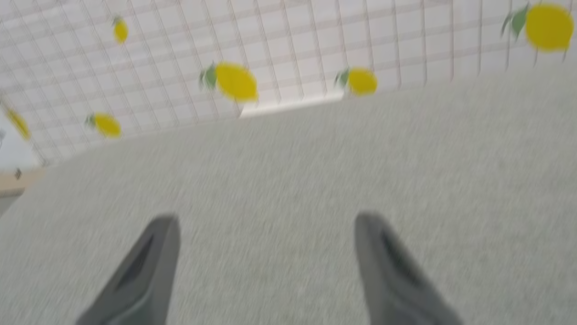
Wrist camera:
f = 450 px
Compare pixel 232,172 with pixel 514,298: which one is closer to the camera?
pixel 514,298
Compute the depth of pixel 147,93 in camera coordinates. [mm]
1015 millimetres
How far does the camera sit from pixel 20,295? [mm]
290 millimetres
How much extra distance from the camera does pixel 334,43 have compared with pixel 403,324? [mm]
825 millimetres
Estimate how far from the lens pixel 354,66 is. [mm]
944 millimetres
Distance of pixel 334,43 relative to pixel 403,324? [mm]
870 millimetres
